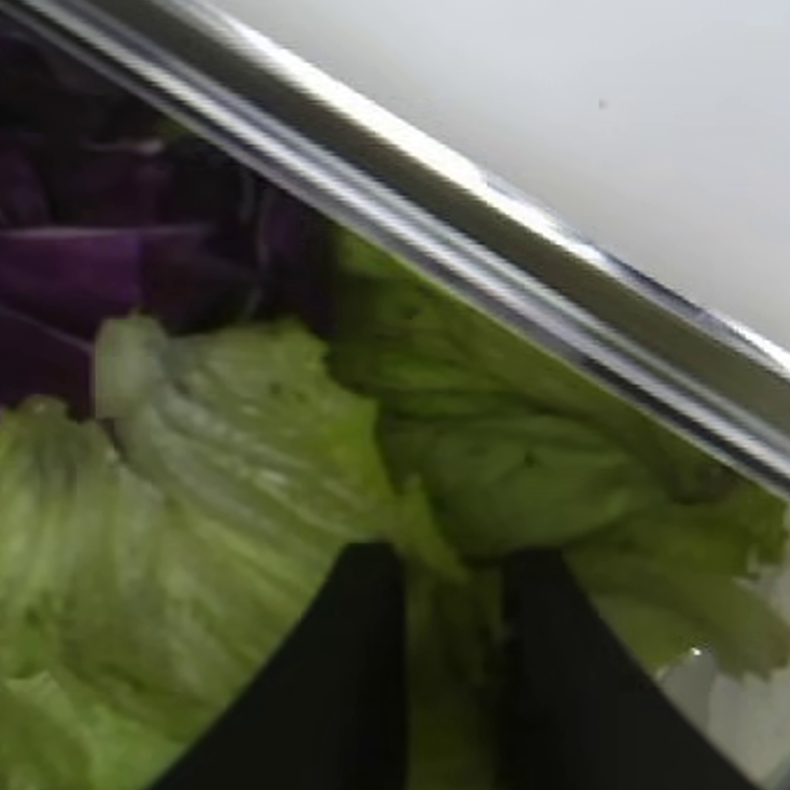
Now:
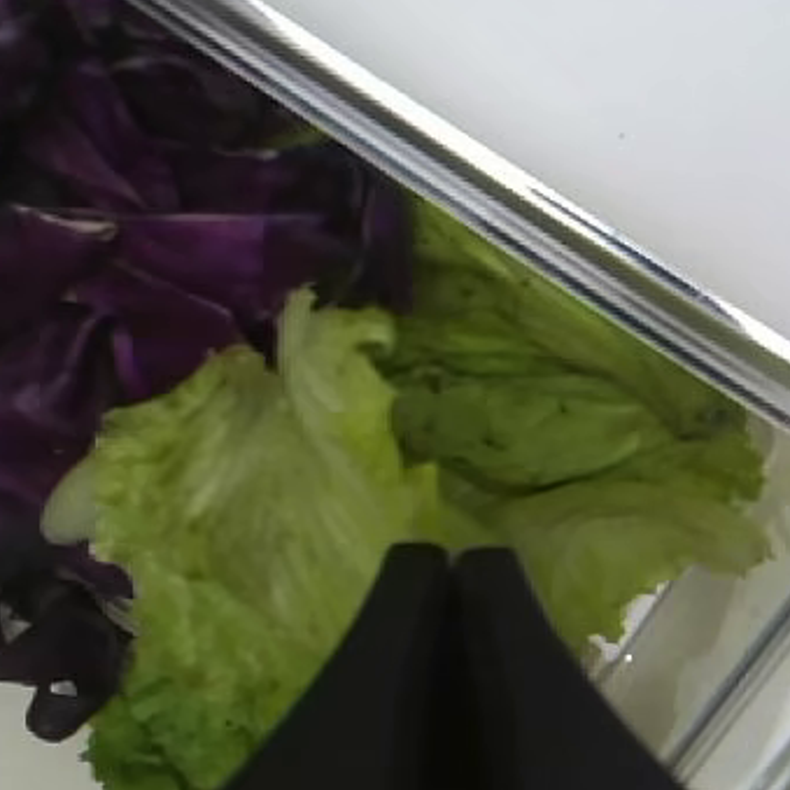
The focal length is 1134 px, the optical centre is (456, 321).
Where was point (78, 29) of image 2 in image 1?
out of view
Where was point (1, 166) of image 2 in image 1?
out of view
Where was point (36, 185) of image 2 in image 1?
out of view
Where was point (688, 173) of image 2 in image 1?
[686, 153]
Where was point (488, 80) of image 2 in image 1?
[434, 44]
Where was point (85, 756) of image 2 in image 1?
out of view
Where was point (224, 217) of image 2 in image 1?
[91, 232]
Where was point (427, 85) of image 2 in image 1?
[360, 52]
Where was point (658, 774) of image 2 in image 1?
on the gripper
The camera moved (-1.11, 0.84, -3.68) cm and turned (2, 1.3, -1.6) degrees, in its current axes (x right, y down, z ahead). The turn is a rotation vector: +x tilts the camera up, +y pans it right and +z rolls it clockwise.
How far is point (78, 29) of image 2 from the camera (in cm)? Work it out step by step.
Match in image 1: out of view, so can't triangulate
Depth ≈ 16.8 cm
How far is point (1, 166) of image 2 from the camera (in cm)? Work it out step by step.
Match in image 1: out of view, so can't triangulate
Depth ≈ 17.6 cm
